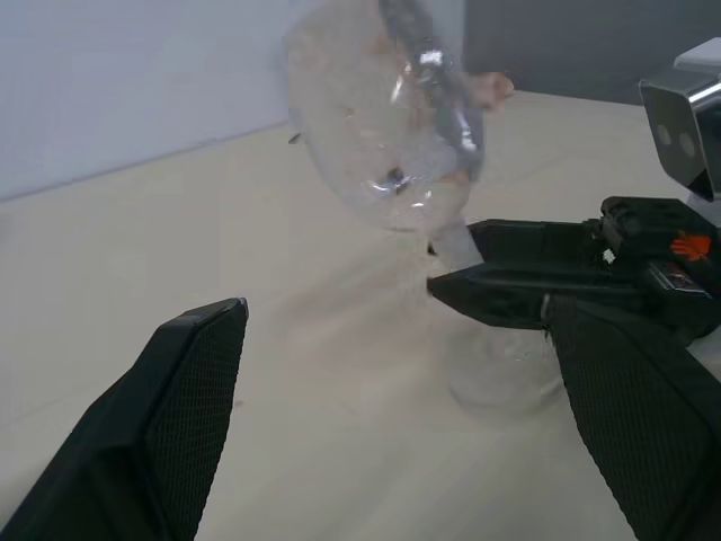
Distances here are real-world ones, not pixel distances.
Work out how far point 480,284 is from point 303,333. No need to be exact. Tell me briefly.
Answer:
Straight-line distance, point 480,284 to point 303,333: 0.14 metres.
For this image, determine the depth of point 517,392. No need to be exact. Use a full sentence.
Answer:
The depth of point 517,392 is 0.22 metres.
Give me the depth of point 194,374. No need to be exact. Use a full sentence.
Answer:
Looking through the camera, point 194,374 is about 0.07 metres away.
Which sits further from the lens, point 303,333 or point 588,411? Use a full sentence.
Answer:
Of point 588,411 and point 303,333, the more remote from the camera is point 303,333.
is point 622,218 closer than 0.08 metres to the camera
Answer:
no
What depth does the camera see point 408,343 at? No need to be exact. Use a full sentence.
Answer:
The distance from the camera to point 408,343 is 0.26 metres.
